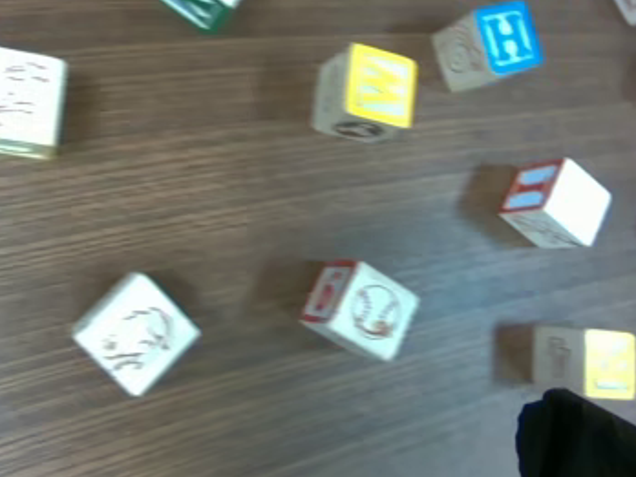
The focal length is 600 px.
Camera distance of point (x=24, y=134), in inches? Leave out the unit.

7.2

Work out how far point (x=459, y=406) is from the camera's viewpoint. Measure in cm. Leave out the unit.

28.4

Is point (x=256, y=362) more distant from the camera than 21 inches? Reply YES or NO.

NO

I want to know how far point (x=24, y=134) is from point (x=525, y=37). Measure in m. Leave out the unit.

0.217

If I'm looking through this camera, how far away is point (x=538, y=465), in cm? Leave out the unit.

10.0

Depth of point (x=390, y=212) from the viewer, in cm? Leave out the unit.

27.5

